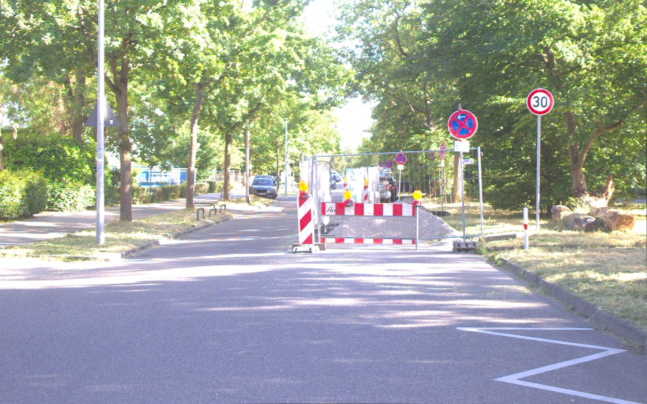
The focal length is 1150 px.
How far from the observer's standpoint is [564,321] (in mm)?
12335

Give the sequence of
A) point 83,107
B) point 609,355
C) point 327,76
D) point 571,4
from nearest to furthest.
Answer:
point 609,355
point 571,4
point 83,107
point 327,76

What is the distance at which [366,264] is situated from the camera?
20226mm

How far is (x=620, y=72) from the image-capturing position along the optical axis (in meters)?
33.6

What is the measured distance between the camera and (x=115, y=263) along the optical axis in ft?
74.6

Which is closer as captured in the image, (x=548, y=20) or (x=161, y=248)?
(x=161, y=248)

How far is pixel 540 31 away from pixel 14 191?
56.7 ft

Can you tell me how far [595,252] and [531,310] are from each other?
731cm

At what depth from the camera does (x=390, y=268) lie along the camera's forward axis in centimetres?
1903

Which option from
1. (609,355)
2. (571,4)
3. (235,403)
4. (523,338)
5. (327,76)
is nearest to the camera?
(235,403)

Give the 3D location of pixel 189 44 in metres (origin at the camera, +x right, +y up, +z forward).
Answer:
(-3.70, 4.26, 32.27)

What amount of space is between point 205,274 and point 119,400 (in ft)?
35.7

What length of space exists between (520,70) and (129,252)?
15.2 m

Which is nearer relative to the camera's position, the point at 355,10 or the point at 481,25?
the point at 481,25

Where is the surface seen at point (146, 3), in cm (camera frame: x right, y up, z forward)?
(-461, 509, 3045)

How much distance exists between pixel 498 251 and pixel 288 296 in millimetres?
9017

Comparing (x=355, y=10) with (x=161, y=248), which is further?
(x=355, y=10)

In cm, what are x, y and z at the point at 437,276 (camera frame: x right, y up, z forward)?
(178, -120, 1771)

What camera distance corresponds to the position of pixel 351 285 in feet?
53.0

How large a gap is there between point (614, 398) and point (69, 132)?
4276cm

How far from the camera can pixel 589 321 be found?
12.3 meters

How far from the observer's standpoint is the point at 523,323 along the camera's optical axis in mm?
12090

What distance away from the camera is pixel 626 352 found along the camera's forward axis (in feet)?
33.1
